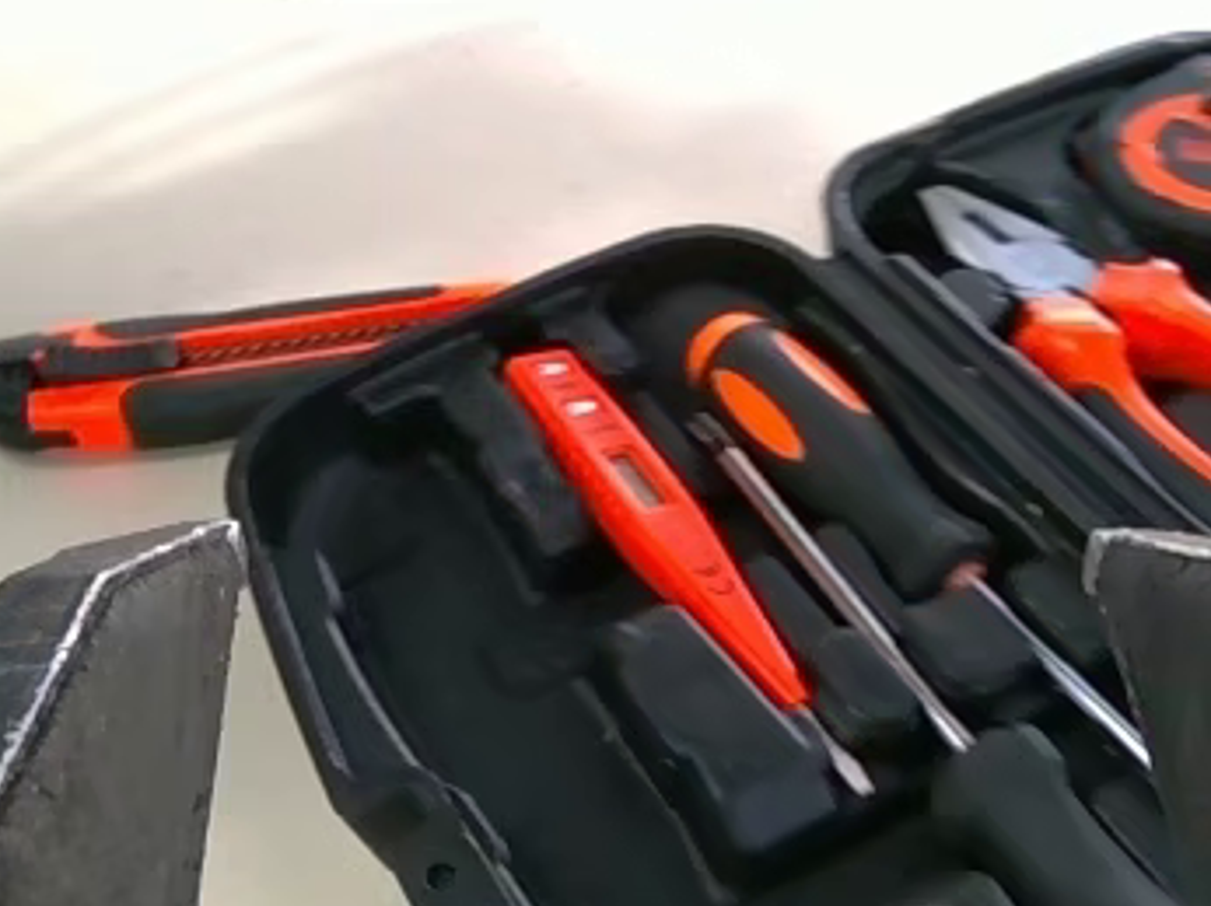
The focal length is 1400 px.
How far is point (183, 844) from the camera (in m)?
0.087
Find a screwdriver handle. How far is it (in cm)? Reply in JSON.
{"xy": [792, 411], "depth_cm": 26.9}
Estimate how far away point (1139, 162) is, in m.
0.304
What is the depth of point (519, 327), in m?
0.294
